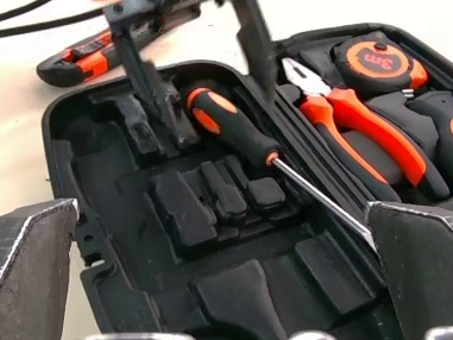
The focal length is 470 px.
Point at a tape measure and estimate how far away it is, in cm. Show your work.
Position in the image: (372, 63)
Edges: (338, 70), (410, 58)
Apparent size = sqrt((410 - 338)^2 + (70 - 58)^2) = 73 px
True size: about 5.5 cm
Depth = focal length * true size / apparent size = 470 * 5.5 / 73 = 35.4 cm
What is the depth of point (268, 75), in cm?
31.0
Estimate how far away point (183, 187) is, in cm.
26.8
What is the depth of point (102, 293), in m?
0.22
